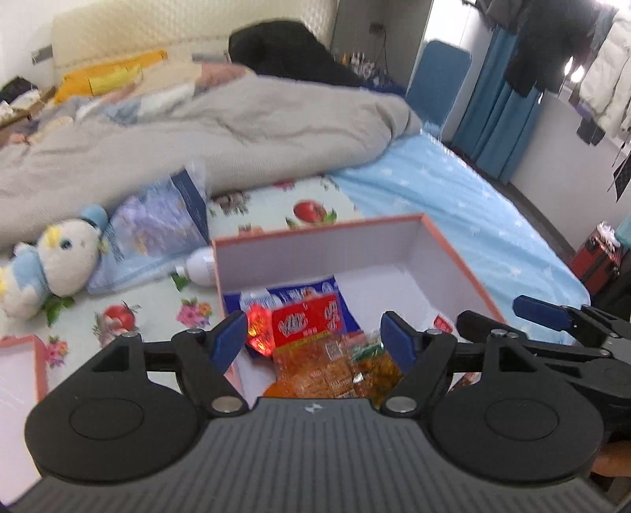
depth reading for the matt cardboard box at (458,272) (centimeters) = 40.2
true distance the surface at (402,301) to the matt cardboard box at (458,272) (centimeters) = 11.2
lens-to-surface at (401,354) distance (centimeters) = 11.4
camera depth of the surface at (544,218) (centimeters) = 174.9
distance the surface at (293,276) to the surface at (544,218) (centimeters) = 221.9
distant one of the surface at (456,475), the surface at (402,301) = surface at (402,301)
distance camera to the surface at (137,28) (centimeters) = 107.1
